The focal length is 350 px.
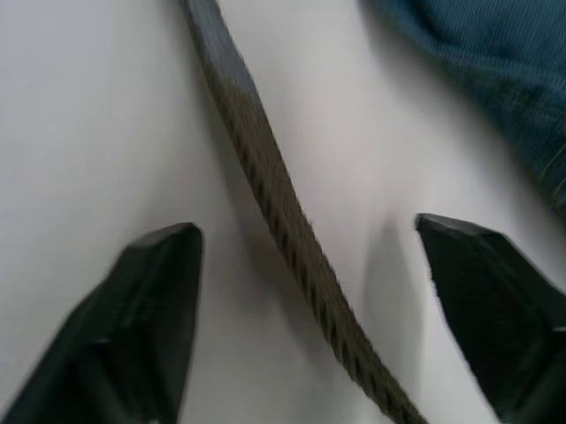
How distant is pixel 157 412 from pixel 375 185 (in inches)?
3.57

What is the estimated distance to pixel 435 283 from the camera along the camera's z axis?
0.293 ft

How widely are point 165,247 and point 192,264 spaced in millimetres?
13

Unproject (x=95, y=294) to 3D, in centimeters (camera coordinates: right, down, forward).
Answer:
(-3.2, 1.5, 6.0)

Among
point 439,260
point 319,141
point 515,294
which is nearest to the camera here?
point 515,294

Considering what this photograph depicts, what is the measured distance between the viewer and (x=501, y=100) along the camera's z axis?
118 mm

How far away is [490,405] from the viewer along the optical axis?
69mm

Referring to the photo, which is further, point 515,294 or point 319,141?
point 319,141

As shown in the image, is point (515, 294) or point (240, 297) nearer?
point (515, 294)

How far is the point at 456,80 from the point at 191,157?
10.4 centimetres

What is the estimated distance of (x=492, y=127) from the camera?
5.24 inches

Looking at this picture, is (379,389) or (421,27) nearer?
(379,389)

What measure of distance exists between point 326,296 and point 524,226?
0.282 feet

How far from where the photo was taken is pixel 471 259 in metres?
0.071

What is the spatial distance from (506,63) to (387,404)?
11.2cm

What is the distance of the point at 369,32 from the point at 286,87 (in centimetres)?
4.6

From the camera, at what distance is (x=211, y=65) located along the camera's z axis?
100mm

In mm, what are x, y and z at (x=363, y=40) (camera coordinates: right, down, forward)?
(33, -67, 139)

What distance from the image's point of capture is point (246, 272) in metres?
0.101

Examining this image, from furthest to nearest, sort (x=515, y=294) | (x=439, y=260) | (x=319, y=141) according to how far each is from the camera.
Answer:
(x=319, y=141) > (x=439, y=260) > (x=515, y=294)

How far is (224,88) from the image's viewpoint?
97 mm

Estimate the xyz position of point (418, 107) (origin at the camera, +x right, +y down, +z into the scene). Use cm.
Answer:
(5.3, -3.9, 13.4)

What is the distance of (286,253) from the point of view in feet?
0.285
